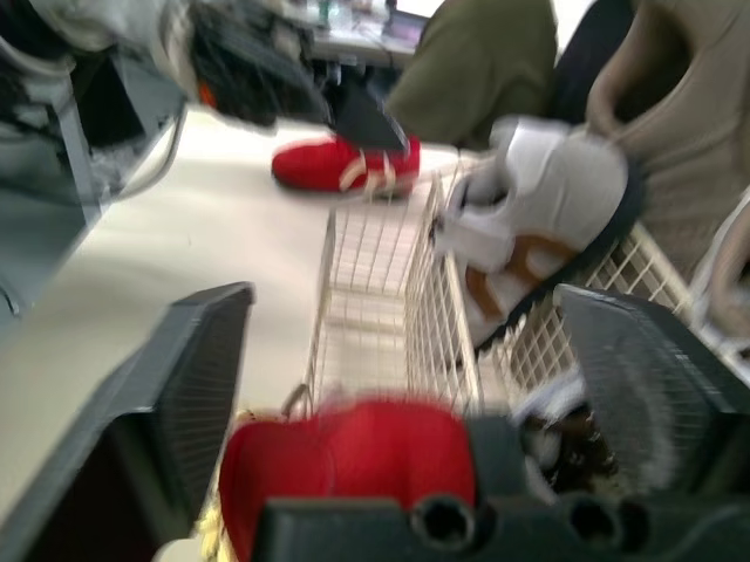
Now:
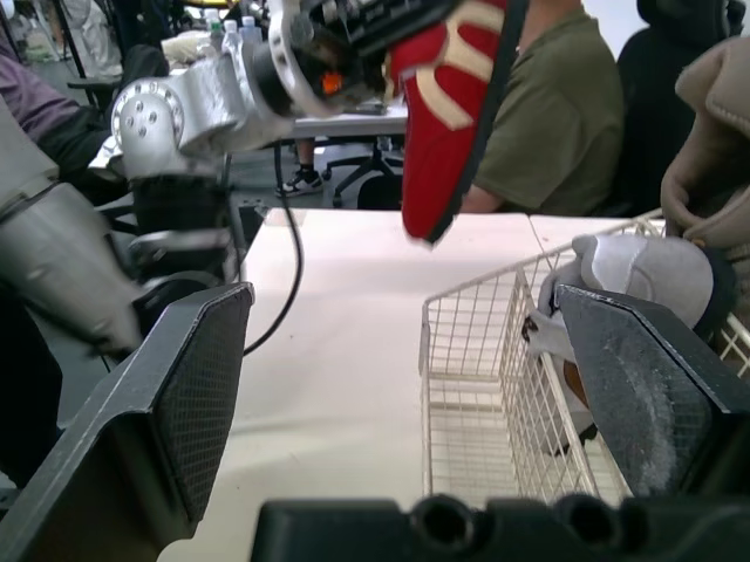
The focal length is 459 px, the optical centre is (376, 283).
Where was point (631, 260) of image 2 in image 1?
[547, 152]
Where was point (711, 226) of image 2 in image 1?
[632, 131]
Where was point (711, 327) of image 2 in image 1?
[617, 234]
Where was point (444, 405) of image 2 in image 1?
[344, 321]
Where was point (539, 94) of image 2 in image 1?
[482, 26]
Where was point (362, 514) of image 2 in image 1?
on the gripper
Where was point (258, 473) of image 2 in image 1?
hidden
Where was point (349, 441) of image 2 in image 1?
hidden
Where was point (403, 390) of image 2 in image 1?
[303, 304]
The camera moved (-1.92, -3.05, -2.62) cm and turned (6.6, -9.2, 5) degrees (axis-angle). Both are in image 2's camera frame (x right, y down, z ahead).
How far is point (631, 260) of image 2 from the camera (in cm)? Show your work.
Match in image 1: (547, 152)
Lens distortion: small
Corrected for the turn = (547, 152) rotated by (-6.6, 9.2, -5) degrees = (620, 182)
Shift in y = 182 - 260 = -78 px
Pixels from centre = 182 - 283 = -101 px
Depth = (focal length * move down - pixels from centre * move ahead) / shift = (459 * (-3.05) - (-101) * (-2.62)) / (-78) = (-1399.95 - 264.62) / (-78) = -1664.57 / (-78) = 21.3 cm
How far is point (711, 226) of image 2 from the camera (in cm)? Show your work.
Match in image 1: (632, 131)
Lens distortion: small
Corrected for the turn = (632, 131) rotated by (-6.6, 9.2, -5) degrees = (713, 149)
Shift in y = 149 - 226 = -77 px
Pixels from centre = 149 - 283 = -134 px
Depth = (focal length * move down - pixels from centre * move ahead) / shift = (459 * (-3.05) - (-134) * (-2.62)) / (-77) = (-1399.95 - 351.08) / (-77) = -1751.03 / (-77) = 22.7 cm
